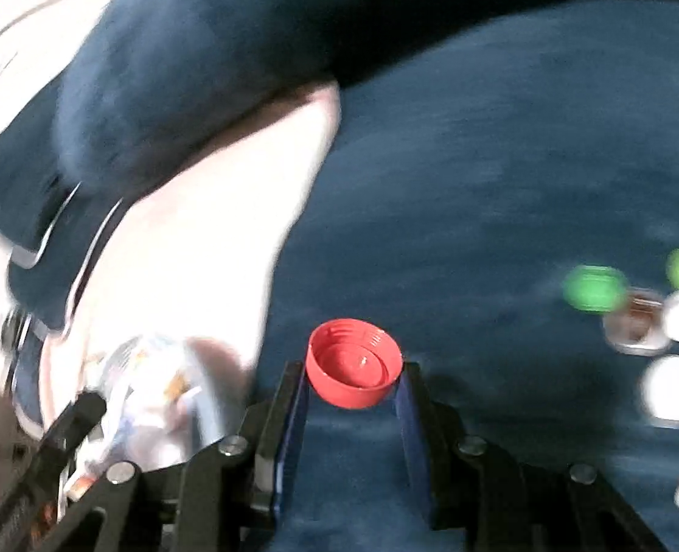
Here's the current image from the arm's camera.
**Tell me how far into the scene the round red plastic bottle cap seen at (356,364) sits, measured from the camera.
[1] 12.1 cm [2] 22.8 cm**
1

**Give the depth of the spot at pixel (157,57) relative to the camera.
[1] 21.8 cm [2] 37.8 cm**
2

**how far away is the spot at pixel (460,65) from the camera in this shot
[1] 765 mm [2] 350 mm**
2

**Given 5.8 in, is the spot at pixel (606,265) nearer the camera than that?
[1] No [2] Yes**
1

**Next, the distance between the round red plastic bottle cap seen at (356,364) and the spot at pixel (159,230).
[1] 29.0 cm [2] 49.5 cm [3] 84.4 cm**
2

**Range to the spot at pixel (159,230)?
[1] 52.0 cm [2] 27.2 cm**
1

